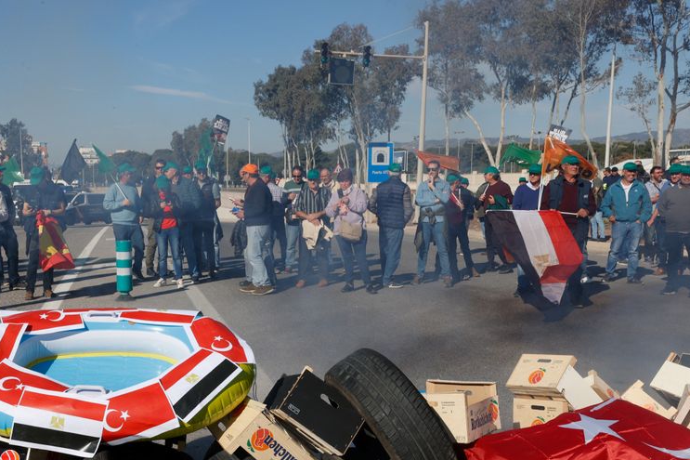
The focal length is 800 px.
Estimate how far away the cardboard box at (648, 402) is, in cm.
521.1
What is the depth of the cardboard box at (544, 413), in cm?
524.8
